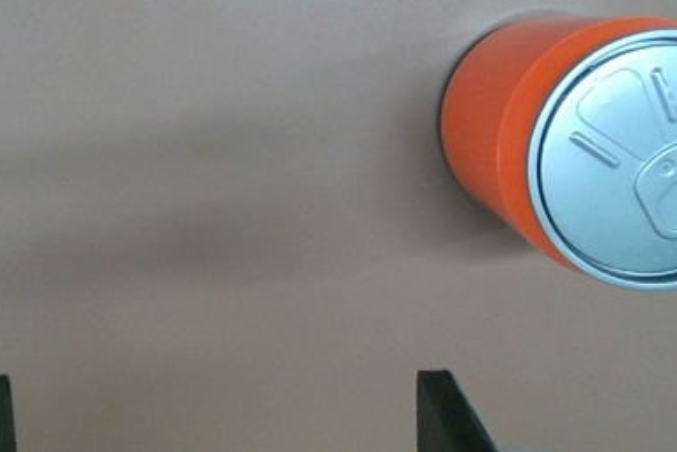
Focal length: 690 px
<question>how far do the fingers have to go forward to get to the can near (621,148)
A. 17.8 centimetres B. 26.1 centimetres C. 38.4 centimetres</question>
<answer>B. 26.1 centimetres</answer>
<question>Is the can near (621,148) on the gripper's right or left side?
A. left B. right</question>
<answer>B. right</answer>
